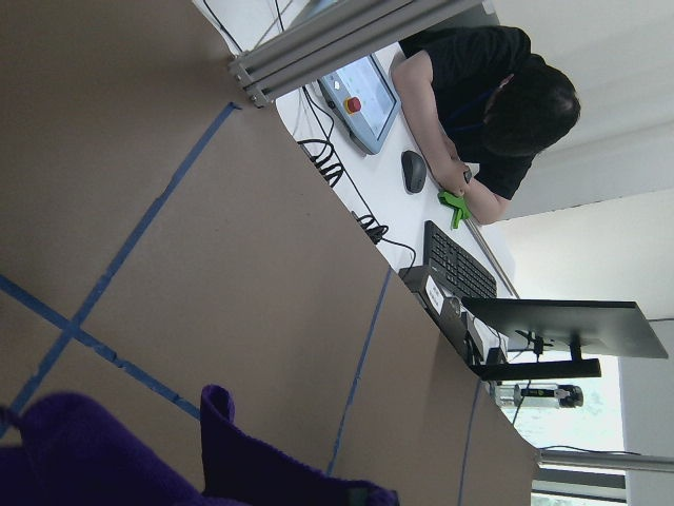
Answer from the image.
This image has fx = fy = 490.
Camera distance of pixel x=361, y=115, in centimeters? 102.8 cm
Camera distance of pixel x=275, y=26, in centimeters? 89.1 cm
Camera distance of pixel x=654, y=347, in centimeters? 104.4 cm
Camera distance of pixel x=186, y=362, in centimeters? 52.1 cm
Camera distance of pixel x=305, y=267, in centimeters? 69.8 cm
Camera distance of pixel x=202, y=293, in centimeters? 55.1 cm
